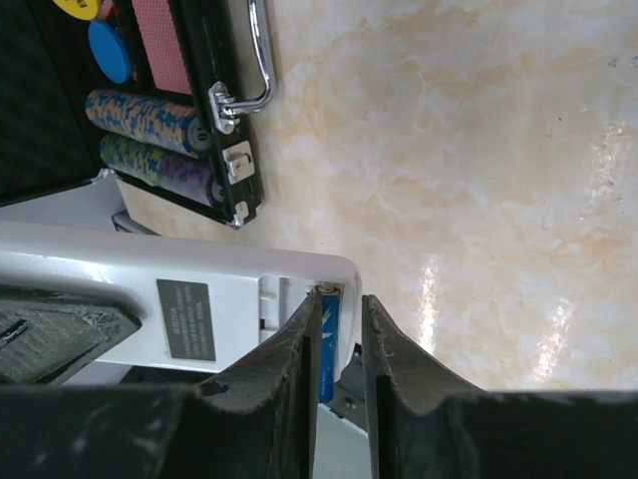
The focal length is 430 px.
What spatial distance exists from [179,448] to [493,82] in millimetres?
220

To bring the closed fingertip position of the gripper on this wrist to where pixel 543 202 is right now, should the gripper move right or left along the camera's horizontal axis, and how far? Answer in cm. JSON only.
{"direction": "right", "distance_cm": 11.1}

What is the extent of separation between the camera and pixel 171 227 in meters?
0.540

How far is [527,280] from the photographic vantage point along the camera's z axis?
24.8 centimetres

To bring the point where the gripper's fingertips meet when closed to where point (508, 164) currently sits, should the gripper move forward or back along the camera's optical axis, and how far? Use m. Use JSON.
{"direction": "forward", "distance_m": 0.073}

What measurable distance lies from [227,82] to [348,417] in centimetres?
35.8

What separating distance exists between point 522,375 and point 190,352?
0.758 ft

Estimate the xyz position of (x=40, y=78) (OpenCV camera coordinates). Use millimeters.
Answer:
(-265, -154, 431)

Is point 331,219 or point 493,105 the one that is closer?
point 493,105

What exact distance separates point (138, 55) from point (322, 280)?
31.2 cm

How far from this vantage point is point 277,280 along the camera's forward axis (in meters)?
0.146

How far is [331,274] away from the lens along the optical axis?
0.482 ft

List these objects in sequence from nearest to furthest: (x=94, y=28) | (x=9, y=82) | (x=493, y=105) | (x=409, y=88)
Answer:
1. (x=493, y=105)
2. (x=409, y=88)
3. (x=94, y=28)
4. (x=9, y=82)

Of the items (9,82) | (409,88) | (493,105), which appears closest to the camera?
(493,105)

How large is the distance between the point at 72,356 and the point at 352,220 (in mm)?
208

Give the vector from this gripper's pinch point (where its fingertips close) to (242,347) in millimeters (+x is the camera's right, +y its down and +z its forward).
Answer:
(-35, 18, 10)

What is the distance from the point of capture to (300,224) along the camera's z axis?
0.368m

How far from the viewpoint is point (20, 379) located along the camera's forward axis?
0.163m

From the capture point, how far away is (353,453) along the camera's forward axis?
508 millimetres

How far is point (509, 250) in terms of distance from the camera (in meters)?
0.246

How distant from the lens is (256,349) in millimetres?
95

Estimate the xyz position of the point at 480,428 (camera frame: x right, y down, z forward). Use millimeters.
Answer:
(12, 14, 32)

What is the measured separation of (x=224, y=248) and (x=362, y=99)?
0.156 m

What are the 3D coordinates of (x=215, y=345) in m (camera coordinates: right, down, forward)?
(-0.037, 0.039, 0.159)

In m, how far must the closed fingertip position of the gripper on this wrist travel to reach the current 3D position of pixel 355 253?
0.193

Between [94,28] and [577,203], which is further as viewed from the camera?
[94,28]
